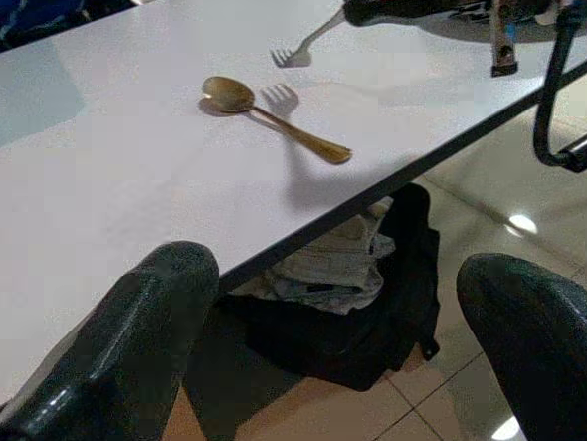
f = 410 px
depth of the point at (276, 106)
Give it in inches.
13.7
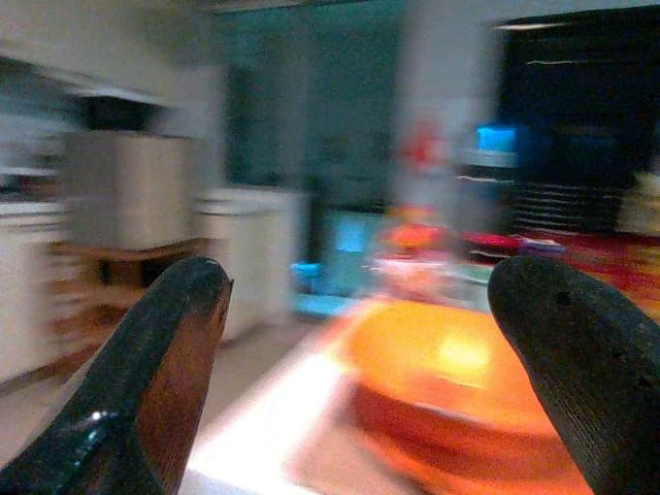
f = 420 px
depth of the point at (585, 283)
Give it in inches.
3.0
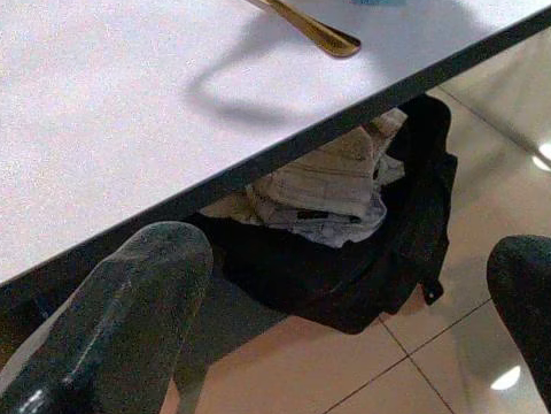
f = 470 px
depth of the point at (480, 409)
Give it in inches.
30.2
